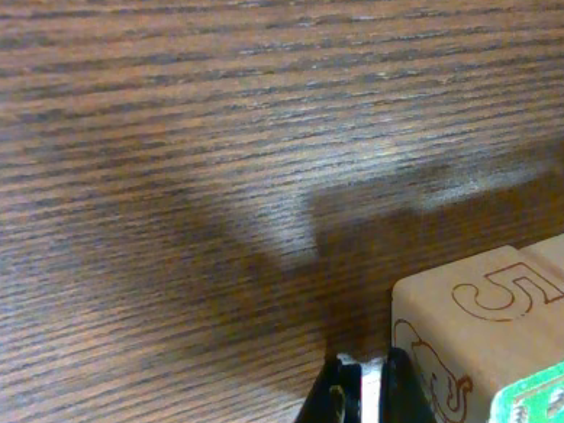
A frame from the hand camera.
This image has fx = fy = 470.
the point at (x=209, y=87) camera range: 66 millimetres.
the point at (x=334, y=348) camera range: 91 millimetres.
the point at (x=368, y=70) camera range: 71 millimetres.
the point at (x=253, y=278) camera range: 79 millimetres.
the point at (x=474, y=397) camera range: 68 millimetres.
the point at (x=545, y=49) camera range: 78 millimetres.
